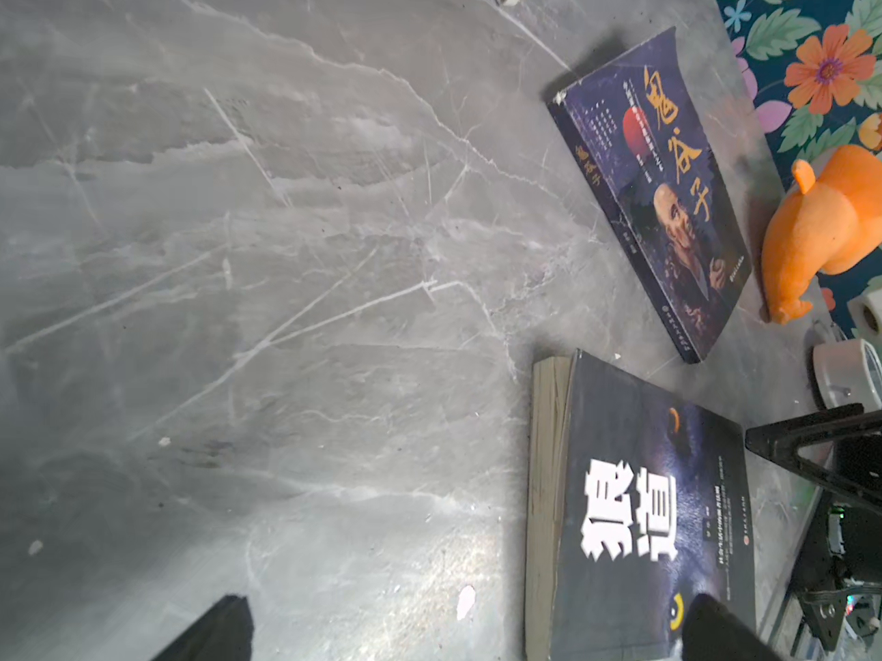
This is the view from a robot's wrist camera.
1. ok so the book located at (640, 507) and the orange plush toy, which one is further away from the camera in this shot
The orange plush toy
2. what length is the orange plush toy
17.0 cm
